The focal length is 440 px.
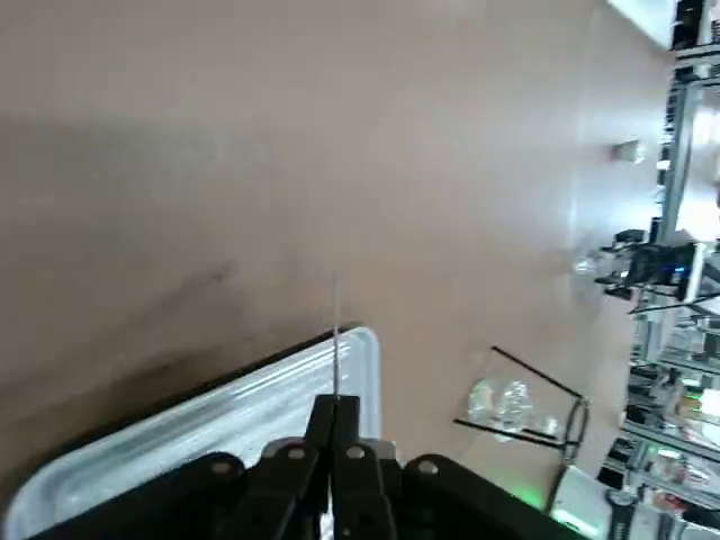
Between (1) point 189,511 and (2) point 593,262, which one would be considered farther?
(2) point 593,262

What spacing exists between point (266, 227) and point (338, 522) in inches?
9.05

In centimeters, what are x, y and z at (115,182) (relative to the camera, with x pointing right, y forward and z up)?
(-12.2, 21.5, 4.6)

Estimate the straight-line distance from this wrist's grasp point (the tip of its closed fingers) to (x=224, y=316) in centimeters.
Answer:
14.3

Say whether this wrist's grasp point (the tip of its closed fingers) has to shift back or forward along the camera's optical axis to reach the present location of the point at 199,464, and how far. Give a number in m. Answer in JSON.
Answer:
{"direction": "back", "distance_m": 0.054}

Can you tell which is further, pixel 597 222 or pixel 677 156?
pixel 677 156

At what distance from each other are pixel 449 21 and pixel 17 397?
428 millimetres

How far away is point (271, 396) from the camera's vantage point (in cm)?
30.8

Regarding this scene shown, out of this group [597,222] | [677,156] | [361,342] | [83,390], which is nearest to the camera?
[83,390]

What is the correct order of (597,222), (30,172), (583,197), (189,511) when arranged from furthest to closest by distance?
(597,222) → (583,197) → (30,172) → (189,511)

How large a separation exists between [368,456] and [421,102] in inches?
13.73

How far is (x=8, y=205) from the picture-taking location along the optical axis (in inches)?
7.30

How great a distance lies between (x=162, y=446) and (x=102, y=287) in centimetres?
9.6

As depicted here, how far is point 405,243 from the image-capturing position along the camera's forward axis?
0.404 m

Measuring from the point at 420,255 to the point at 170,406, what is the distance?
25.8cm

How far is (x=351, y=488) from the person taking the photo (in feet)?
0.297

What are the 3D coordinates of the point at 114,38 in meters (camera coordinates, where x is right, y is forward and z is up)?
(-0.117, 0.204, 0.112)

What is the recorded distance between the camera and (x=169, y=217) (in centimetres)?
23.7

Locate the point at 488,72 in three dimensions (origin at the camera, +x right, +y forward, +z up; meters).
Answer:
(0.137, 0.469, 0.220)

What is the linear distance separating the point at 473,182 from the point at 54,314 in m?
0.403

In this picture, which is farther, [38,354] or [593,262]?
[593,262]

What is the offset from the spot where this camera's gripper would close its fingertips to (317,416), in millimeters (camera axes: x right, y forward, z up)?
(-5, -26, 9)

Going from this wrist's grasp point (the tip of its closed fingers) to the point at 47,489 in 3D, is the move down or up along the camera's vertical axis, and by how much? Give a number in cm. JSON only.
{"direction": "down", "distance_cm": 4.9}

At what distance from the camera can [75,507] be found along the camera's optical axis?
0.212m

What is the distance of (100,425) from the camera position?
0.227 meters

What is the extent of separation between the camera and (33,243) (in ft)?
0.636

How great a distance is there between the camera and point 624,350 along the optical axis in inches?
53.00
